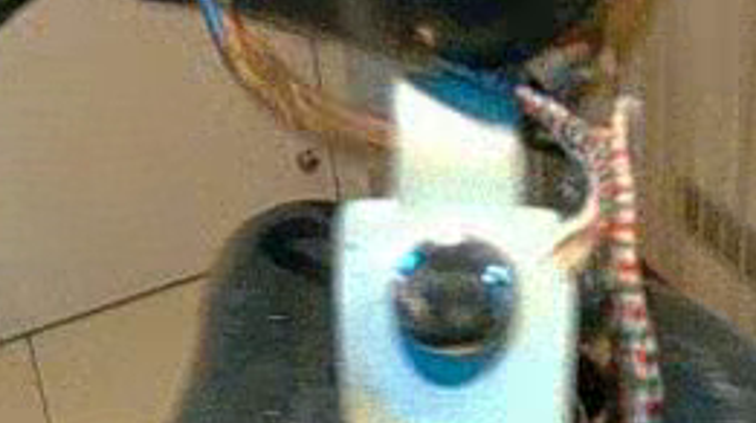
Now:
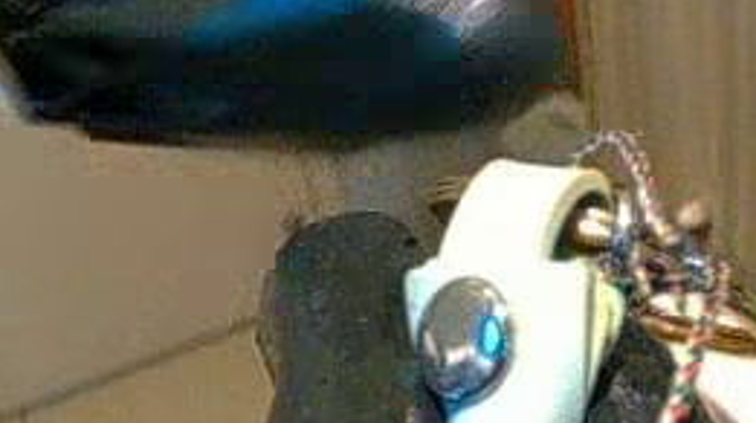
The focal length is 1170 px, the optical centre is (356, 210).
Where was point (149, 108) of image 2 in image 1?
moved
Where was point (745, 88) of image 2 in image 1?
out of view
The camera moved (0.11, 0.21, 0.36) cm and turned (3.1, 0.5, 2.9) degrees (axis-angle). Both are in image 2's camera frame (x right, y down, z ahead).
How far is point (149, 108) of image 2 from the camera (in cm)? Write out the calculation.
Same point in image 1: it moved, so can't triangulate
Depth ≈ 18.5 cm
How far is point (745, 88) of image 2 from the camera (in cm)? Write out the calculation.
Same point in image 1: out of view, so can't triangulate
Depth ≈ 94.0 cm
